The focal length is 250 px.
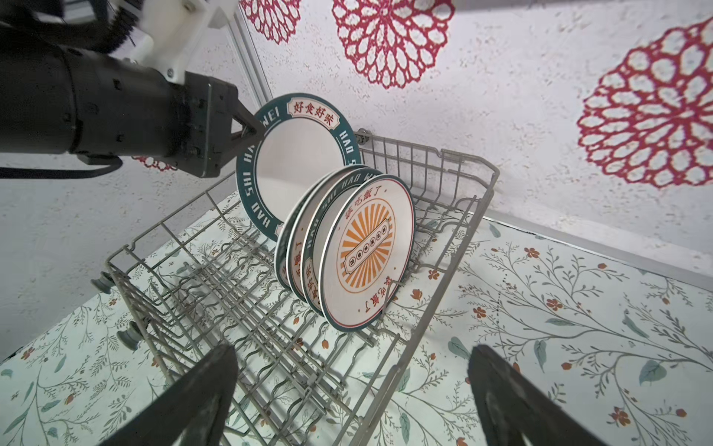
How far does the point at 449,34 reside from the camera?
0.346m

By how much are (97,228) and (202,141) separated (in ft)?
1.714

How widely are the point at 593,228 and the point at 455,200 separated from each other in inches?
7.96

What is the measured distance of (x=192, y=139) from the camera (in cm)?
18.3

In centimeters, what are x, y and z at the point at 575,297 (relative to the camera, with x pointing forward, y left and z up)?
(31.4, -27.9, -9.5)

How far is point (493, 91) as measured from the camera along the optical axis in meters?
0.356

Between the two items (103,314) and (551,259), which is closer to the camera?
(551,259)

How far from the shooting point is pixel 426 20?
1.157ft

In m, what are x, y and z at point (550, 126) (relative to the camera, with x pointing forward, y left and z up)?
(0.341, -0.269, 0.115)

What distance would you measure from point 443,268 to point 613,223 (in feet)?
0.831

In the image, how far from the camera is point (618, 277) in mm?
321

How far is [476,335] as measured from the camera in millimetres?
305

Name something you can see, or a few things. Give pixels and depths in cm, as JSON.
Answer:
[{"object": "round teal-rimmed white plate", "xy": [301, 154], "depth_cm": 31.8}]

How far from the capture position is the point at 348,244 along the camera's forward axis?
0.276m

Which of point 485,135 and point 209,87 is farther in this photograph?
point 485,135

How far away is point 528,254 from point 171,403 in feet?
1.402

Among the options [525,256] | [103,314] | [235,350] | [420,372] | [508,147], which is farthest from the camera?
[103,314]

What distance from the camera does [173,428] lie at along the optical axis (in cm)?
6.3
